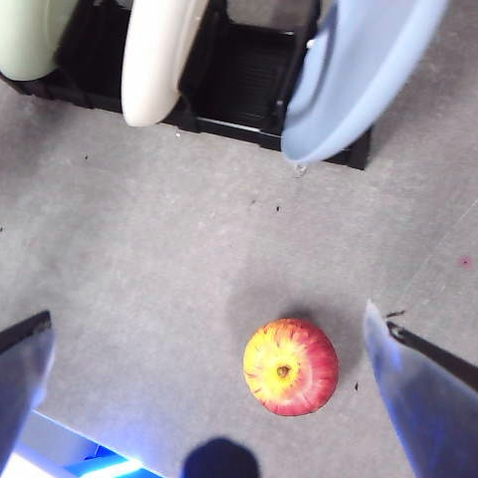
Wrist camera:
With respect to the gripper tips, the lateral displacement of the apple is 2 inches right.
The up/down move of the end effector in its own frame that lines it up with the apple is 5 inches down.
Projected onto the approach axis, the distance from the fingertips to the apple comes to 6 inches.
